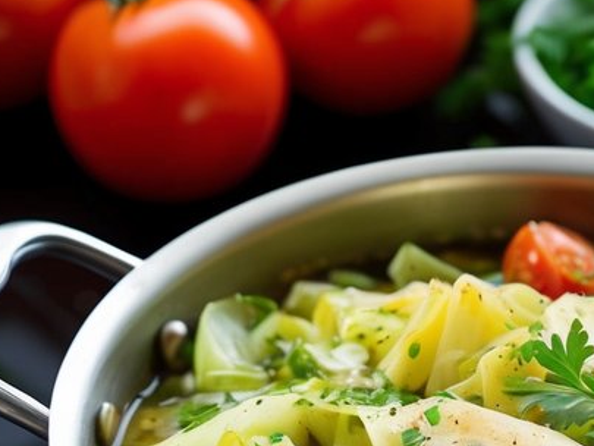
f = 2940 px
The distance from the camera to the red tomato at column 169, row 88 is 82 cm.
